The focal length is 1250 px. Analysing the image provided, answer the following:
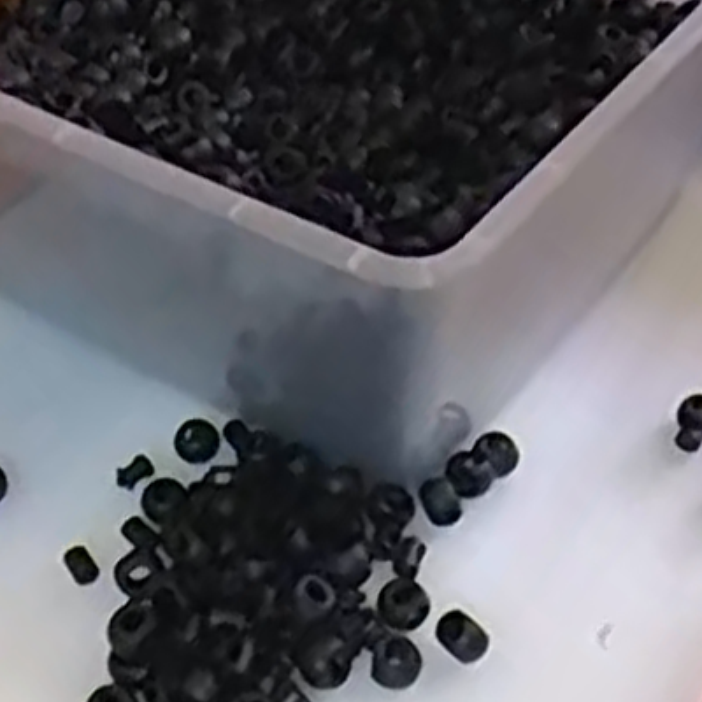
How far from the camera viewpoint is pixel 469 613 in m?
0.434

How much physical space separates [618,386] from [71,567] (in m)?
0.225

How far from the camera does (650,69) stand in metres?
0.443

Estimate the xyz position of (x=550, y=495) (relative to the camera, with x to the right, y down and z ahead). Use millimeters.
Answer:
(75, 54, 478)

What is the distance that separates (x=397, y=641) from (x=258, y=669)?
0.047 meters

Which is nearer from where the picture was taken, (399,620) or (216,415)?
(399,620)

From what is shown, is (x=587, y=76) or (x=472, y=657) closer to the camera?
(x=472, y=657)

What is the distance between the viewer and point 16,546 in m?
0.464

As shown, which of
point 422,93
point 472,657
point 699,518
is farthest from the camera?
point 422,93

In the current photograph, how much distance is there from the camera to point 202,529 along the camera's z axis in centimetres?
45.1

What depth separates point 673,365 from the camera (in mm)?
513

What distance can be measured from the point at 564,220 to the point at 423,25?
0.403 ft

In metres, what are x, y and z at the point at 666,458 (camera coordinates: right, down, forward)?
(0.122, 0.042, 0.496)

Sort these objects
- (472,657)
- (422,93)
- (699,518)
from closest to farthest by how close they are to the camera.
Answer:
(472,657), (699,518), (422,93)

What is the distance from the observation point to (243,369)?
492 mm

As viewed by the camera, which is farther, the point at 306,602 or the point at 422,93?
the point at 422,93

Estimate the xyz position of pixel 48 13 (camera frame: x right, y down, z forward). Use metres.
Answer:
(-0.129, -0.145, 0.528)

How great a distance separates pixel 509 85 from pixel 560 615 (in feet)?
0.752

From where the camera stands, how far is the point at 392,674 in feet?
1.370

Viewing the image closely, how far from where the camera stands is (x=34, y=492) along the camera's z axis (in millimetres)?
483

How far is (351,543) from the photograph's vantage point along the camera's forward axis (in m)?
0.441

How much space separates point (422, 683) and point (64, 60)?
0.282 meters

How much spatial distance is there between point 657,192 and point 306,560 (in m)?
0.250
